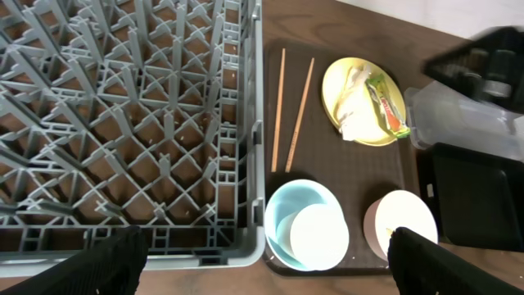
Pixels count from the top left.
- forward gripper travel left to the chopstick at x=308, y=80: 42.8 cm.
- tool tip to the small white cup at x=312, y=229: 23.8 cm.
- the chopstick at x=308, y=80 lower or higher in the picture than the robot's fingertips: Higher.
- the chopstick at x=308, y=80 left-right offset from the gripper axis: 8.2 cm right.
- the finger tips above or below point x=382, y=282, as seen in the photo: Above.
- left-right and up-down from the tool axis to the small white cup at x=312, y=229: 5.8 cm right / 15.5 cm down.
